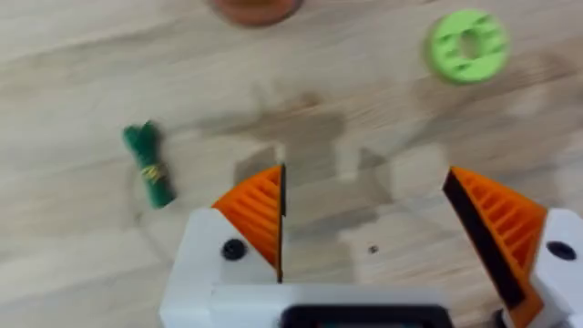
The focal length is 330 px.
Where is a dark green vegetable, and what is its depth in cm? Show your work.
Position in the image: (148, 164)
Opposite edges: (138, 125), (164, 205)
Size in pixels = √((164 − 138)² + (205 − 125)²) = 84 px
True size ≈ 9.6 cm
Distance from the camera = focal length × true size ÷ size in pixels = 330 × 9.6 ÷ 84 = 37.7 cm
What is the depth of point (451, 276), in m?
0.427
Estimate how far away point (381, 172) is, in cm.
41.5
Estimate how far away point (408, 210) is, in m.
0.420
